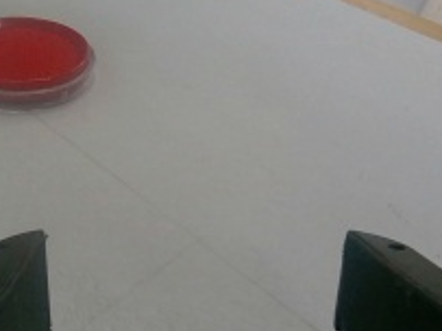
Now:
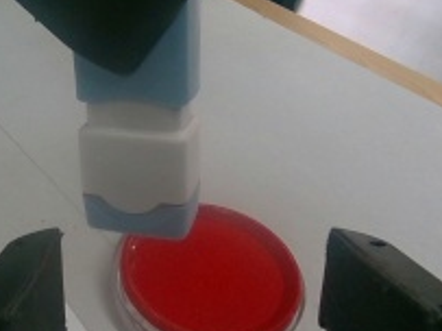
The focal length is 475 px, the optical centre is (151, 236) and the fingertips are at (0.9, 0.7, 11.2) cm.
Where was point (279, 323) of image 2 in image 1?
[74, 68]
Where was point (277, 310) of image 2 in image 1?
[73, 65]
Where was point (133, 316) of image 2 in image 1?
out of view
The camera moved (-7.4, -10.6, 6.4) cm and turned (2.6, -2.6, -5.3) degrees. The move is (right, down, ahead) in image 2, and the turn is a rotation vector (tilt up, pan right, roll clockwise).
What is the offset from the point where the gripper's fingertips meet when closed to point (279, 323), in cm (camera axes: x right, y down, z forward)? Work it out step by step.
In image 1: (74, 68)
Lens distortion: small
Corrected for the turn = (74, 68) rotated by (-2.6, 2.6, 5.3) degrees = (111, 87)
Disparity in y = 87 - 323 = -236 px
Pixels from centre = 87 - 236 = -149 px
Depth = (focal length * move down - pixels from centre * move ahead) / disparity = (475 * (-10.6) - (-149) * 6.4) / (-236) = (-5035 - (-953.6)) / (-236) = -4081.4 / (-236) = 17.3 cm
Right of the camera = (x - centre x) * depth / focal length = (279 - 151) * 17.3 / 475 = 4.7 cm
Down from the camera = (y - centre y) * depth / focal length = (323 - 236) * 17.3 / 475 = 3.2 cm
From the fingertips = (right, down, depth) - fingertips = (4.7, 3.2, 17.3) - (0.9, 0.7, 11.2) = (3.8, 2.5, 6.1) cm
Between the fingers? no
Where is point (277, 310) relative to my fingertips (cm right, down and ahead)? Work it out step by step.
In image 1: (73, 65)
Lens distortion: small
Corrected for the turn = (73, 65) rotated by (-2.6, 2.6, 5.3) degrees = (111, 85)
Disparity in y = 85 - 310 = -225 px
Pixels from centre = 85 - 236 = -151 px
Depth = (focal length * move down - pixels from centre * move ahead) / disparity = (475 * (-10.6) - (-151) * 6.4) / (-225) = (-5035 - (-966.4)) / (-225) = -4068.6 / (-225) = 18.1 cm
Right of the camera = (x - centre x) * depth / focal length = (277 - 151) * 18.1 / 475 = 4.8 cm
Down from the camera = (y - centre y) * depth / focal length = (310 - 236) * 18.1 / 475 = 2.8 cm
From the fingertips = (right, down, depth) - fingertips = (4.8, 2.8, 18.1) - (0.9, 0.7, 11.2) = (3.9, 2.1, 6.9) cm
Between the fingers? no
